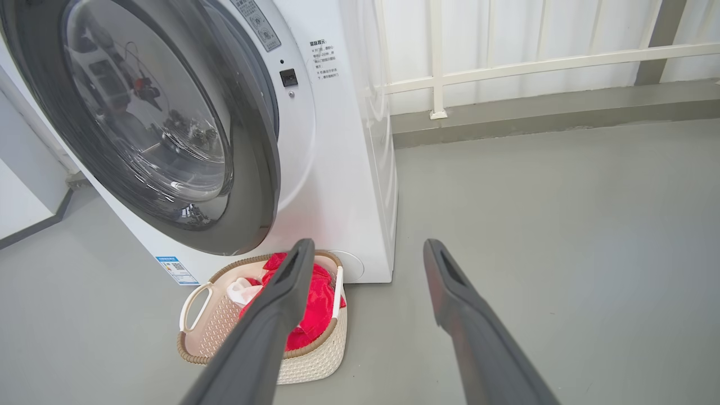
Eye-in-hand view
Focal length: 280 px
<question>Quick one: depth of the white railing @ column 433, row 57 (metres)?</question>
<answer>~1.085 metres</answer>
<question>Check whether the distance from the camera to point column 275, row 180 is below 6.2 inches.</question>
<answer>no</answer>
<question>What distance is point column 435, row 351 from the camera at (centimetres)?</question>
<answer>~47.4 centimetres</answer>
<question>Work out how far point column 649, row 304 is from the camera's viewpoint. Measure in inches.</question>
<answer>~17.5 inches</answer>
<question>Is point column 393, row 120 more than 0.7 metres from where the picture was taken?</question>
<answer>yes</answer>
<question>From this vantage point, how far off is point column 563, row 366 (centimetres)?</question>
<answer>~40.6 centimetres</answer>
